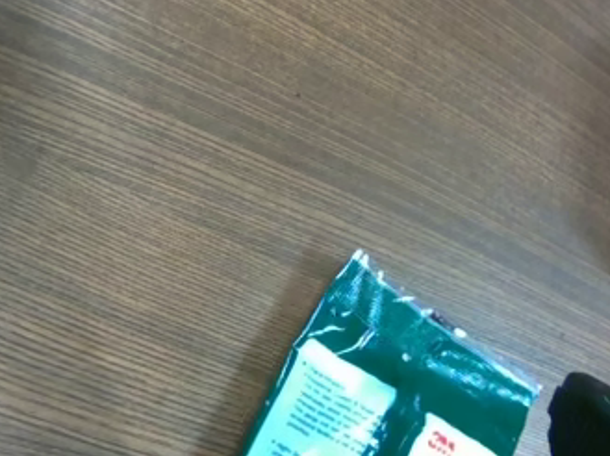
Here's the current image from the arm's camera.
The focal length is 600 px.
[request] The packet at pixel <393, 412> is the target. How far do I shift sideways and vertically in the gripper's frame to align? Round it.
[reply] right by 7 cm, down by 14 cm
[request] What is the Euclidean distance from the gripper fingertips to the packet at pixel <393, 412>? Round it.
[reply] 21 cm
